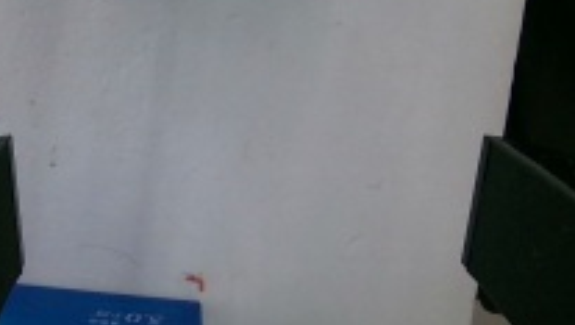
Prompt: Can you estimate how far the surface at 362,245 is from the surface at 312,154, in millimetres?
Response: Around 55 mm.

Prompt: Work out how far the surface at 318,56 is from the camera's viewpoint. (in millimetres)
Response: Approximately 299 mm.

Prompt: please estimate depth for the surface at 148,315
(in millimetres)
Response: Looks like 280 mm.

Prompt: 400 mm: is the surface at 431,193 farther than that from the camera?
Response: No.

